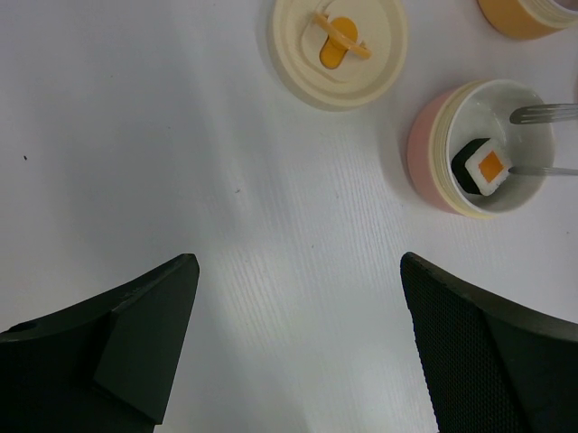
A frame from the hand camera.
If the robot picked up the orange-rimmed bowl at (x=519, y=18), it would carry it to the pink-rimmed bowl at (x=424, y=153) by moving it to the left in the frame.
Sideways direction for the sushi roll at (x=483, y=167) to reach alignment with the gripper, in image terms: left.
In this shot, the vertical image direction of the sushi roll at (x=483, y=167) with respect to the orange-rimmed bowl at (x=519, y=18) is down.
